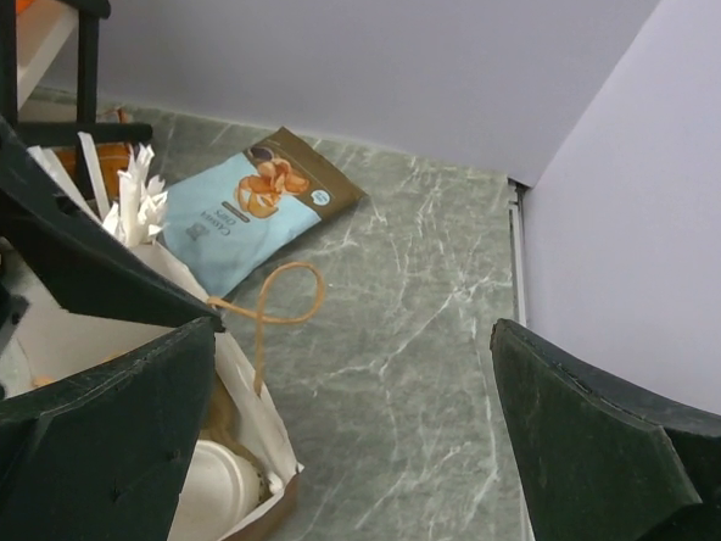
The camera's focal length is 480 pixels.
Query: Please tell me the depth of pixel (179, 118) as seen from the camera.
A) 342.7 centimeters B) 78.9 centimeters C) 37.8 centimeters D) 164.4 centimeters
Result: B
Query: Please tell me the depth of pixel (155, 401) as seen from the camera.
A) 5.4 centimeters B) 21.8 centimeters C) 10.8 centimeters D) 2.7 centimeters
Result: C
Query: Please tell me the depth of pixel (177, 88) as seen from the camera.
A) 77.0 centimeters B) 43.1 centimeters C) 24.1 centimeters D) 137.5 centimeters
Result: A
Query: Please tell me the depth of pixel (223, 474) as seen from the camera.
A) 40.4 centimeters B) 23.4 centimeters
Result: A
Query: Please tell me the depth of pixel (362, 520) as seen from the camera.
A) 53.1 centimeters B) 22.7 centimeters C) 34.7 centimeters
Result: A
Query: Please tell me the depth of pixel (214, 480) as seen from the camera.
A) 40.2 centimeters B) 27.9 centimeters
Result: A
